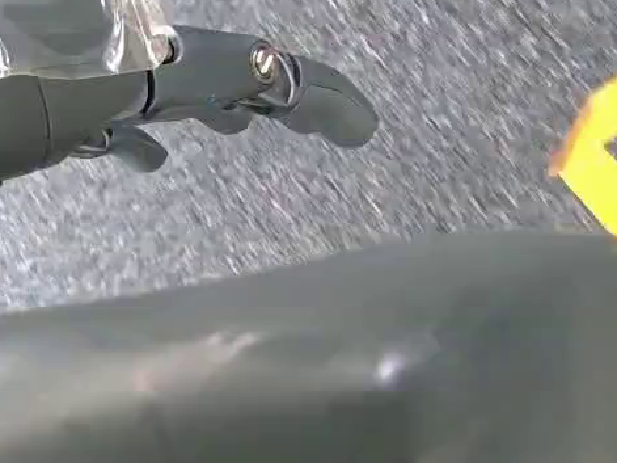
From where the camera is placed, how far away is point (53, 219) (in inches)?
27.91

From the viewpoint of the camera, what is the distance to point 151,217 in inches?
26.05

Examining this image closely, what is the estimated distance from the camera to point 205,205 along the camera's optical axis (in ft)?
2.097

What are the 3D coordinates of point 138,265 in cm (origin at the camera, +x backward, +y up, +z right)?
(-66.9, -4.2, -21.0)

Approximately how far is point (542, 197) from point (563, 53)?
12.5 cm

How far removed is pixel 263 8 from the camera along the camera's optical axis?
0.611 meters

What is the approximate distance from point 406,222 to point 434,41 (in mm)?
172

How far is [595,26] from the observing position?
52.0cm

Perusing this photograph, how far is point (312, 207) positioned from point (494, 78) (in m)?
0.208

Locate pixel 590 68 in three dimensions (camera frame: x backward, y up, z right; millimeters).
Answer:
(-522, 138, 238)

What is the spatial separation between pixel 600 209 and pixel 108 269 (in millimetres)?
532

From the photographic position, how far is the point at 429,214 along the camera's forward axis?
1.858ft

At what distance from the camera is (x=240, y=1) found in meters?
0.619

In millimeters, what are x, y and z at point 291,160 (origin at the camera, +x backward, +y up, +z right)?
(-607, 75, -21)

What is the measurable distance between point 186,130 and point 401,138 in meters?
0.244

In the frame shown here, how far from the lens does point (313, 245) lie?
600mm

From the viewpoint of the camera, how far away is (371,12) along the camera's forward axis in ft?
1.889

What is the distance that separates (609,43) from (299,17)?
28.2cm
